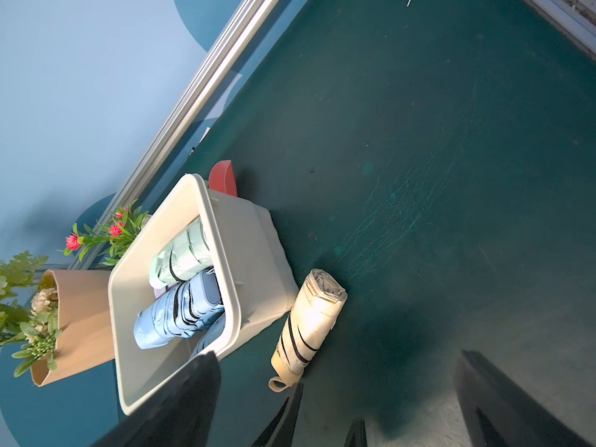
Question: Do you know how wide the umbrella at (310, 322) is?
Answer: 0.059m

